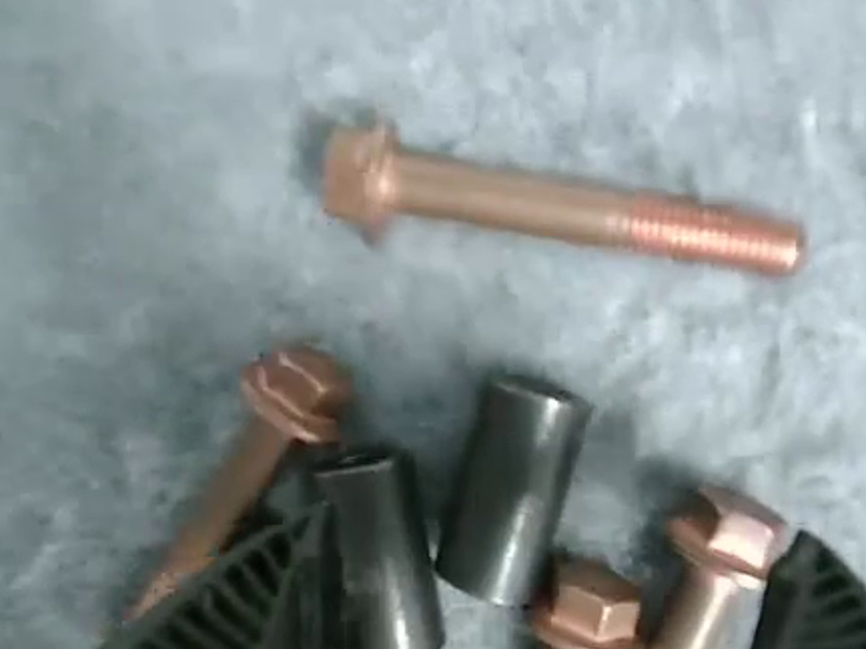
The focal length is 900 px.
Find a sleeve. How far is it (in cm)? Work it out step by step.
Position in the image: (518, 491)
Edge pixels: (478, 597), (541, 382)
Span in pixels = √((541 - 478)² + (597 - 382)²) = 224 px
Real span ≈ 3.5 cm
Depth = focal length × real span / span in pixels = 900 × 3.5 / 224 = 14.1 cm
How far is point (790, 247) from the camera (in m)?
0.135
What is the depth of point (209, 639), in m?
0.097
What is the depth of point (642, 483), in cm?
14.8
